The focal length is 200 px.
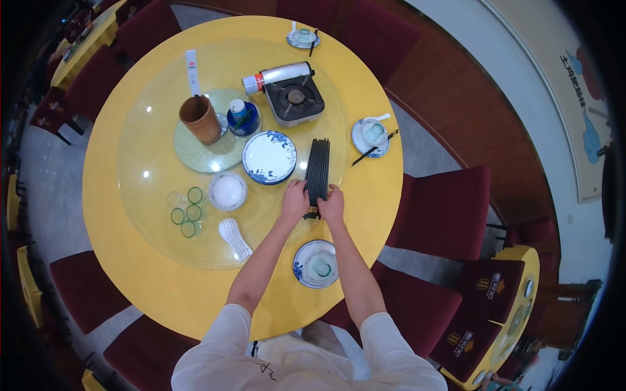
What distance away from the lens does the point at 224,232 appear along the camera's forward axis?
0.555 meters

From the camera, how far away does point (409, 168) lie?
1.547 meters

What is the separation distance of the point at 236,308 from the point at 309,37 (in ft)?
3.453

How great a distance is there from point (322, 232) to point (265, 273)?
275mm

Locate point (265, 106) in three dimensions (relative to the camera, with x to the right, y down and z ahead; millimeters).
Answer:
(-166, -315, 666)

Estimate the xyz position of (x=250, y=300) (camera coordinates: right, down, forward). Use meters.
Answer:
(-0.126, 0.225, 0.366)

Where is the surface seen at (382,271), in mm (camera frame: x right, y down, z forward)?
(376, 414, 965)

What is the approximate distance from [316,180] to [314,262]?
260 mm

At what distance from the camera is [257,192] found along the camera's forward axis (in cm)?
63.5

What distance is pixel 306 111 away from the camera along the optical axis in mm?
598

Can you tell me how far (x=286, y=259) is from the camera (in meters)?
0.622

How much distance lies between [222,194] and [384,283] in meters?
0.835

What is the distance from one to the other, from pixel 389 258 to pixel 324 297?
3.427 ft

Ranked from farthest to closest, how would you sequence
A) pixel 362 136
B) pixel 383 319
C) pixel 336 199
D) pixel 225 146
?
pixel 362 136
pixel 225 146
pixel 336 199
pixel 383 319

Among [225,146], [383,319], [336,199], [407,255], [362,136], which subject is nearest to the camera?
[383,319]

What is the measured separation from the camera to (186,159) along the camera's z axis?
1.922 ft

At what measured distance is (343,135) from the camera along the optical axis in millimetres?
700

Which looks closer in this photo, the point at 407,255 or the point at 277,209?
the point at 277,209

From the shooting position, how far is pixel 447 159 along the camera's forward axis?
1.702 meters

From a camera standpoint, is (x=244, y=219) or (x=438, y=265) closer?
(x=244, y=219)

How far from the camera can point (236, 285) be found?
0.382 m

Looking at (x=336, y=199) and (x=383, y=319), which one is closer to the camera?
(x=383, y=319)

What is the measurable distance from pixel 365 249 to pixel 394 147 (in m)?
0.410
